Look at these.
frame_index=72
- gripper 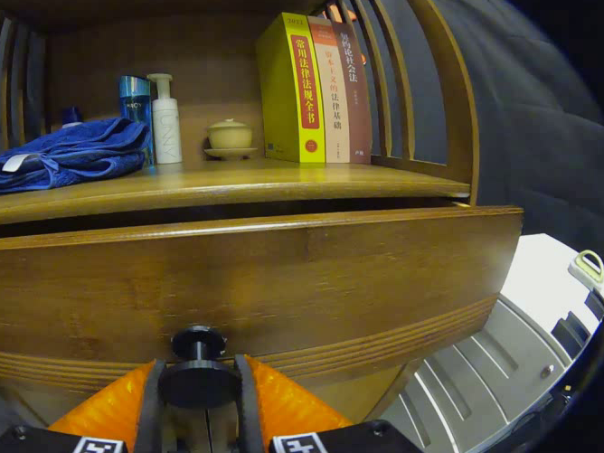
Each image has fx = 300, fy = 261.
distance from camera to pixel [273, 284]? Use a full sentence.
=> Pixel [273, 284] is at a depth of 147 mm.
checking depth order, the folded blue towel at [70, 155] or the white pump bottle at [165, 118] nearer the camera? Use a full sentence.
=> Checking the folded blue towel at [70, 155] against the white pump bottle at [165, 118], the one with less depth is the folded blue towel.
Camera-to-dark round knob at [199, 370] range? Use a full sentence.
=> Seen from the camera, the dark round knob at [199, 370] lies at a depth of 102 mm.
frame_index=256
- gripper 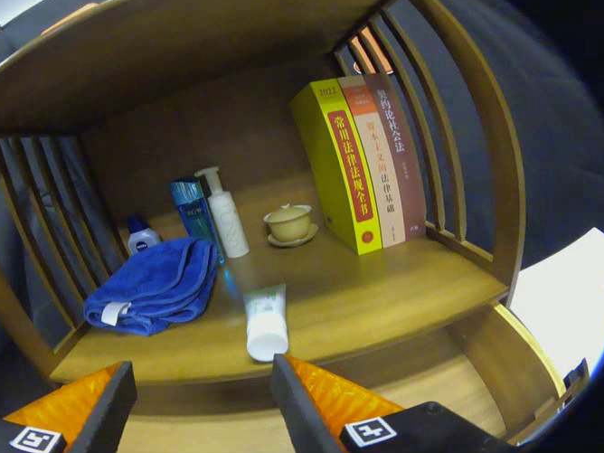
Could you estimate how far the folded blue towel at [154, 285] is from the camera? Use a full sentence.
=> The distance from the camera to the folded blue towel at [154, 285] is 336 mm.
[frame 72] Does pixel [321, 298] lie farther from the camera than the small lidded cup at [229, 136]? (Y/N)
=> N
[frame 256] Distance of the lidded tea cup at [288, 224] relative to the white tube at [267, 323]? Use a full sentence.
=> The white tube at [267, 323] and the lidded tea cup at [288, 224] are 274 mm apart.
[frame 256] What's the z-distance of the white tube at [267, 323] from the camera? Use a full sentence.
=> The white tube at [267, 323] lies at roughly 258 mm from the camera.
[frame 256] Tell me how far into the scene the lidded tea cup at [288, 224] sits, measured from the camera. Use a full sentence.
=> The depth of the lidded tea cup at [288, 224] is 512 mm.
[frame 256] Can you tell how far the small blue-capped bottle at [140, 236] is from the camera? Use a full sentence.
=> The z-distance from the camera to the small blue-capped bottle at [140, 236] is 493 mm.
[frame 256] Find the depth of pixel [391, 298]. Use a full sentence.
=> The distance from the camera to pixel [391, 298] comes out to 314 mm.
